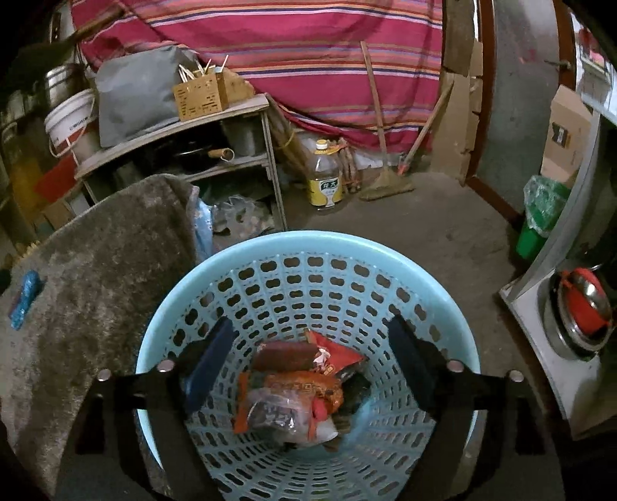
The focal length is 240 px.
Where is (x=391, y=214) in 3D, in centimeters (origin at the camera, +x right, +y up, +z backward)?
(38.4, 18.1, -106.1)

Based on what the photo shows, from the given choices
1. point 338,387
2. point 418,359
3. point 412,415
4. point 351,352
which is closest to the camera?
point 418,359

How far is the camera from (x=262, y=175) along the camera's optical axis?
1.003m

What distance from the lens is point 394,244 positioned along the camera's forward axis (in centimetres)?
93.1

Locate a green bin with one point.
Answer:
(540, 220)

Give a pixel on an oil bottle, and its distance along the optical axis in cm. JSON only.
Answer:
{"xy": [326, 177], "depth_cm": 98.9}

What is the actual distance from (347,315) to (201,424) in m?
0.203

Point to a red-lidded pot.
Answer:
[582,308]

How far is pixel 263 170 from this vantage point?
0.995 metres

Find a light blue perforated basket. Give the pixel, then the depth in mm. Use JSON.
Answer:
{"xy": [309, 247], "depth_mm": 225}

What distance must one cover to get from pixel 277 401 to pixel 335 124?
1185 mm

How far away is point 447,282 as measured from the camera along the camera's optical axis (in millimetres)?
782

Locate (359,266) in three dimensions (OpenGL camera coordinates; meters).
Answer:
(0.048, -0.013, -0.223)

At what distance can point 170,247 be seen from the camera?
27.1 cm

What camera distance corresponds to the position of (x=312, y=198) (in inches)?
41.42

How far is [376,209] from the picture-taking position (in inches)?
42.96

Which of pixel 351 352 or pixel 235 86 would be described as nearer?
pixel 351 352

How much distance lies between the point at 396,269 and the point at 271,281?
5.00 inches

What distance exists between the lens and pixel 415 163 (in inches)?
50.66

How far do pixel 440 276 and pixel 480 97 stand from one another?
106.5 centimetres

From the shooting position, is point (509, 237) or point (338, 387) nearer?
point (338, 387)
